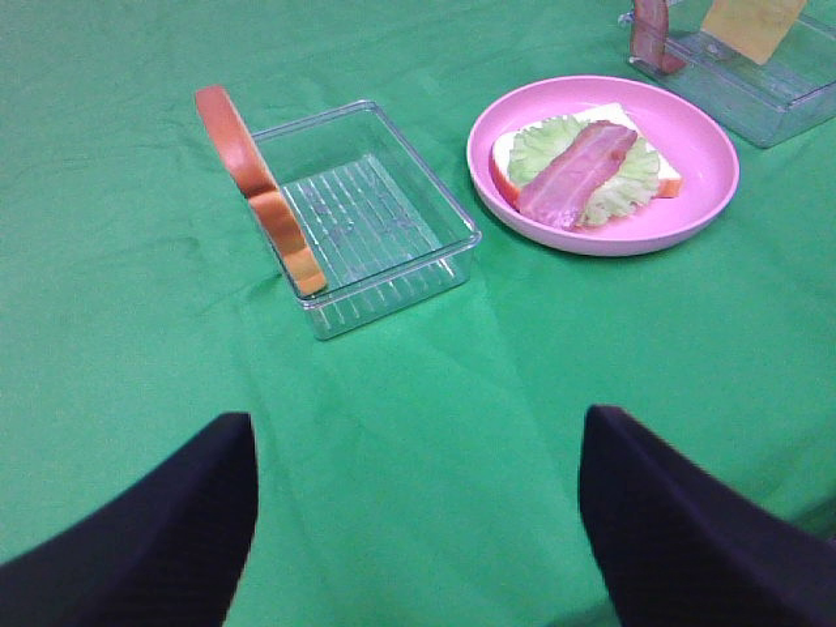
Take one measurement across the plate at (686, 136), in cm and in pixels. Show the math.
Real size ≈ 20.8 cm
Edge pixels: (468, 165), (738, 165)
Size in the image = 738 − 468 = 270 px
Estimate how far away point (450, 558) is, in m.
0.347
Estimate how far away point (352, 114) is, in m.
0.545
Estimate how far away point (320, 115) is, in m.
0.540
